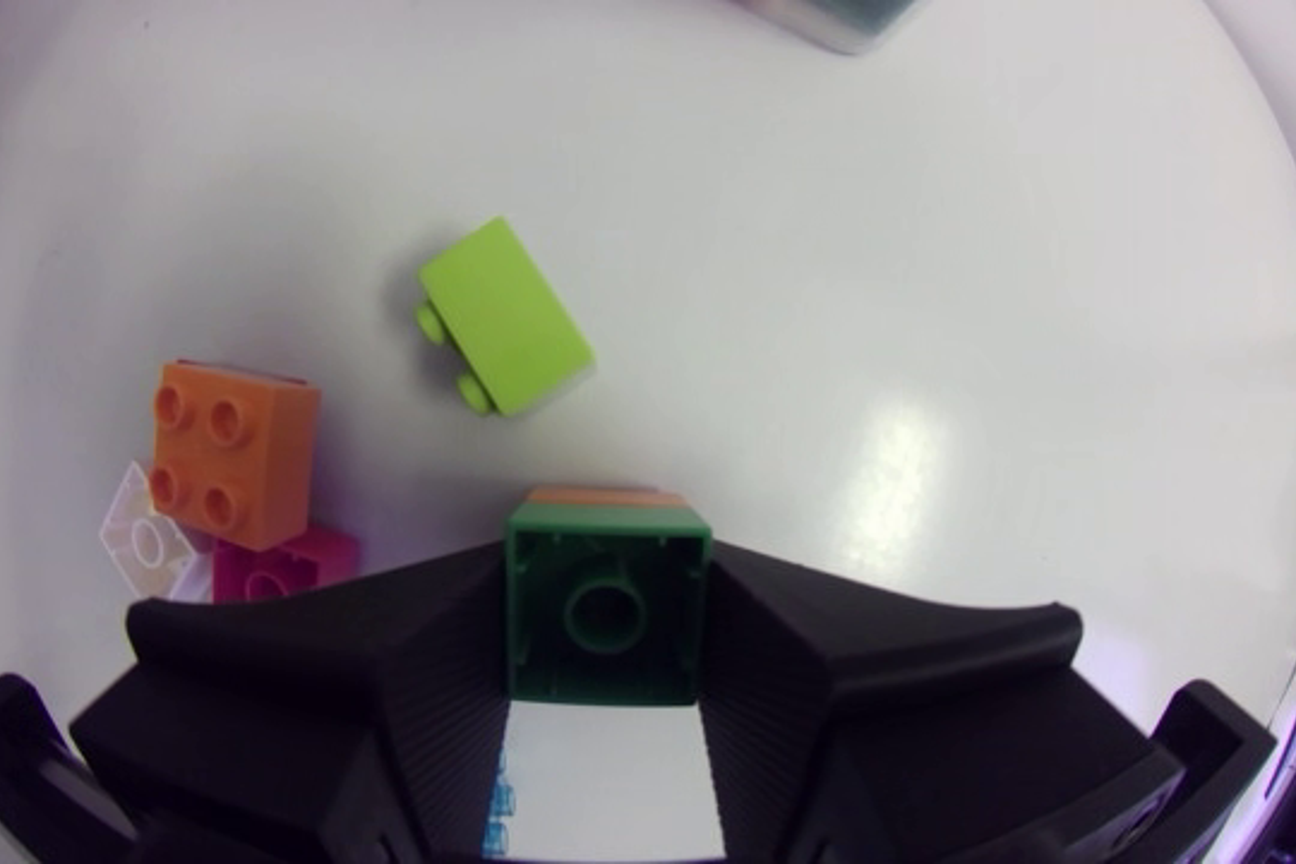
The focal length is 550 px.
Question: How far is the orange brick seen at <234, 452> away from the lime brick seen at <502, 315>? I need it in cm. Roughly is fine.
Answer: 6 cm

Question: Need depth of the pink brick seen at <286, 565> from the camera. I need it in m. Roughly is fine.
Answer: 0.10 m

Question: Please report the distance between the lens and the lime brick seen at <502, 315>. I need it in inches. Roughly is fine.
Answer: 4 in

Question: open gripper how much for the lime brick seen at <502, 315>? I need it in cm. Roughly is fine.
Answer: 2 cm

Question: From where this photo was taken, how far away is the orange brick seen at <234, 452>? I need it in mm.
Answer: 83 mm

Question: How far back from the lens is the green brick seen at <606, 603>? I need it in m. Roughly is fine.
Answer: 0.09 m

